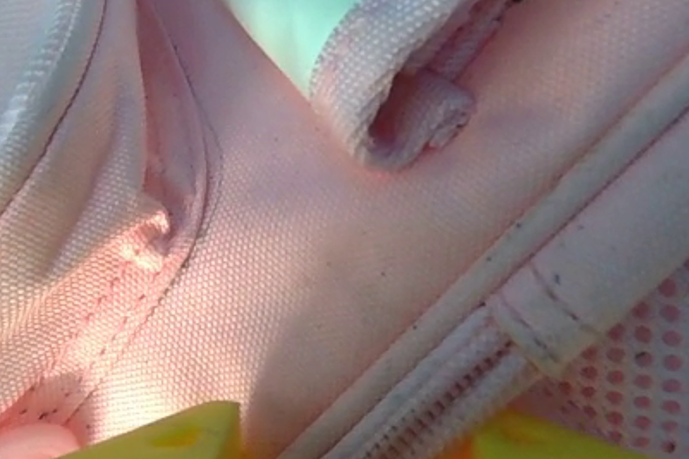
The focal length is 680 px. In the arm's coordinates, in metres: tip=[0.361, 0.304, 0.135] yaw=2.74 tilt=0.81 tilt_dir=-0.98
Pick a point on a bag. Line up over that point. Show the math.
Bag: pixel (514, 179)
Going straight down, the gripper lands at: (345, 435)
Gap right in the picture ≈ 0.024 m
Gap up in the picture ≈ 0.035 m
Picture right, in the arm's axes = (cos(yaw), sin(yaw)) = (cos(2.74), sin(2.74)) = (-0.920, 0.391)
Picture up, in the arm's axes = (-sin(yaw), cos(yaw)) = (-0.391, -0.920)
Move = gap right · picture right + gap up · picture up = 0.024 · (-0.920, 0.391) + 0.035 · (-0.391, -0.920) = (-0.036, -0.023) m
Target = tip + move = (0.361, 0.304) + (-0.036, -0.023) = (0.325, 0.281) m
Length of the move = √((-0.036)² + (-0.023)²) = 0.043 m
Lined up to begin with (within 0.02 m)? 0.043 ≥ 0.02, so no
